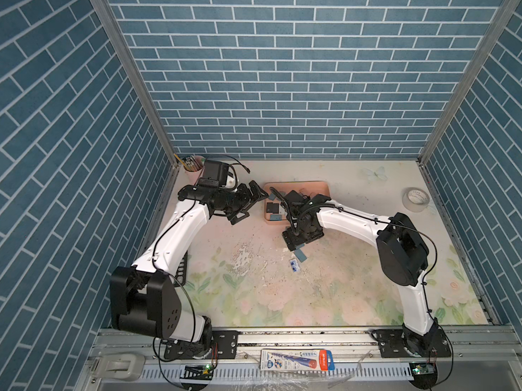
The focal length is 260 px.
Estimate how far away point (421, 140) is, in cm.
119.6
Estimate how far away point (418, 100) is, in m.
1.037
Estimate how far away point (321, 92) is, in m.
1.006
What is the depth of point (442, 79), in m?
0.972
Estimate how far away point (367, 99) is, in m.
1.031
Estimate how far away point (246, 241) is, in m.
0.967
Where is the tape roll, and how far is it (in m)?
(415, 199), 1.101 m
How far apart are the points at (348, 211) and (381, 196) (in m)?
0.536
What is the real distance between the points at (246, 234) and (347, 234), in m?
0.475
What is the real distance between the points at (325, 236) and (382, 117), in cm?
55.3
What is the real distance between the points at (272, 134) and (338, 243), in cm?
54.6
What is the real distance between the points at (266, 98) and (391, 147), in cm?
63.0
